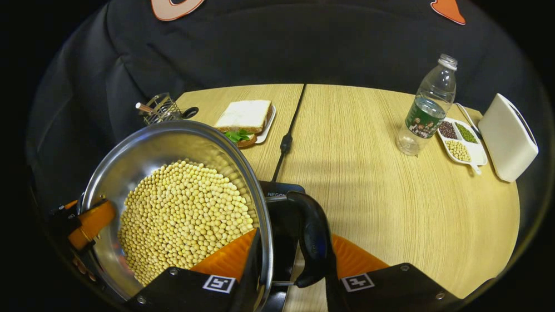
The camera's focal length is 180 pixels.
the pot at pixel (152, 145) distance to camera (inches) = 7.3
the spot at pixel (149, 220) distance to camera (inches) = 6.7
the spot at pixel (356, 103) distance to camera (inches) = 13.0
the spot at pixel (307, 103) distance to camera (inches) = 13.6
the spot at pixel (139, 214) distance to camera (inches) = 6.8
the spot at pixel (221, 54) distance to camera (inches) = 17.6
